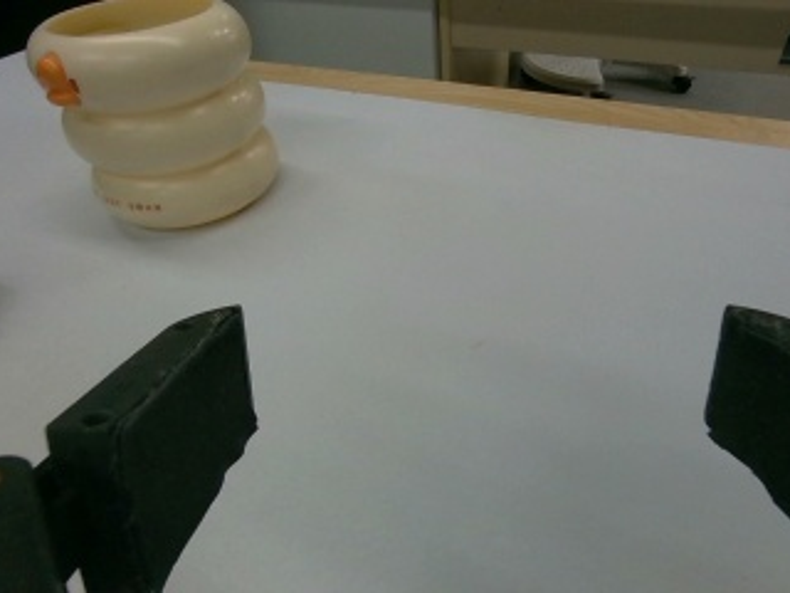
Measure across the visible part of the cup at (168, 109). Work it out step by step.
True size: about 9.6 cm
Opposite edges: (64, 134), (259, 88)
Size in pixels = sqrt((259 - 64)^2 + (134 - 88)^2) = 200 px
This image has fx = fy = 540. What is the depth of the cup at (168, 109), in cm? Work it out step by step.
Depth = focal length * true size / size in pixels = 540 * 9.6 / 200 = 25.9 cm
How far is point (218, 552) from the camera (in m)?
0.160
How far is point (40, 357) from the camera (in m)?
0.225
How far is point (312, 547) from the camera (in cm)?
16.0
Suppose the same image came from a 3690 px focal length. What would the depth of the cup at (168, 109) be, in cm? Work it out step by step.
Depth = focal length * true size / size in pixels = 3690 * 9.6 / 200 = 177.1 cm
